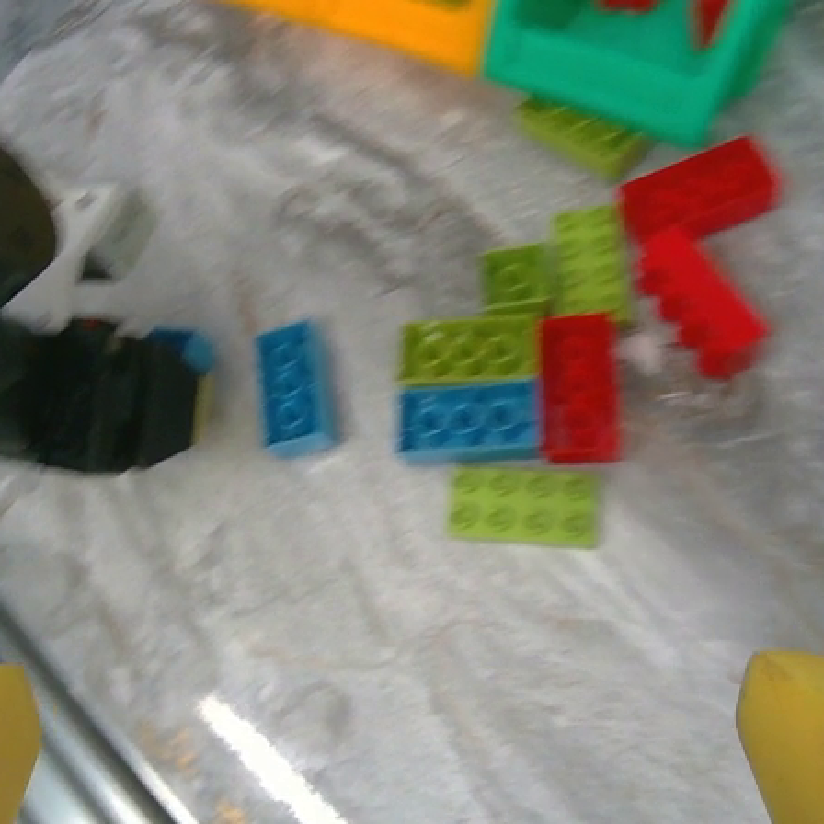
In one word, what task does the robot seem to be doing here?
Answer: Sorting
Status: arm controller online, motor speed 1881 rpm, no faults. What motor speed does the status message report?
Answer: 1881 rpm
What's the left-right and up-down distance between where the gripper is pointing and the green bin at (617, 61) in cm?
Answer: 11.1 centimetres right and 8.2 centimetres up.
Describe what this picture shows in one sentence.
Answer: Red, green and blue toy building bricks lie on a grey marbled surface near orange and green containers, with a dark gripper-like device at the left and yellow fingertips at the lower corners.
